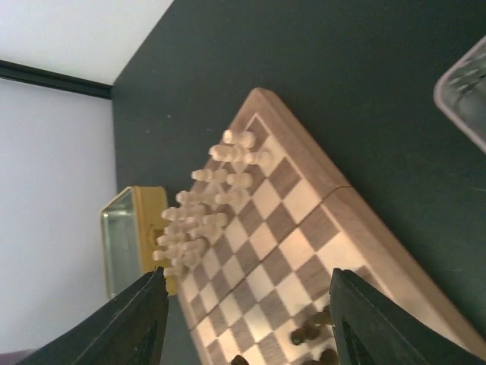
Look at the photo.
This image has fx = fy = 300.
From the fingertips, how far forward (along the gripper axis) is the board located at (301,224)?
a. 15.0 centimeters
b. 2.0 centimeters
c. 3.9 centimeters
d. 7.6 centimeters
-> a.
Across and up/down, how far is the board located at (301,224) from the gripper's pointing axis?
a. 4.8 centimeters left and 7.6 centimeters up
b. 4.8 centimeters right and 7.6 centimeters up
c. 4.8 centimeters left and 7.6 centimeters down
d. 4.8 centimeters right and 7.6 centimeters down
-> d.
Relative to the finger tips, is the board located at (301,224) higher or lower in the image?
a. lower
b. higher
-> b.
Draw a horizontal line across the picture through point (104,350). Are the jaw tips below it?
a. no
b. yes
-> a.
